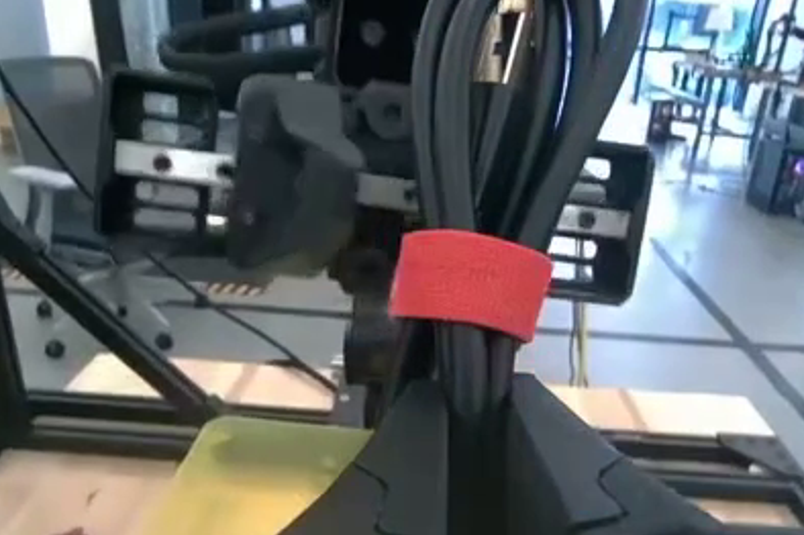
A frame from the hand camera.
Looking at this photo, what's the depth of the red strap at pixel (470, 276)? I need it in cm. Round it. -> Looks like 10cm.
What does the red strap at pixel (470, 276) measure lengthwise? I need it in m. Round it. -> It comes to about 0.02m.
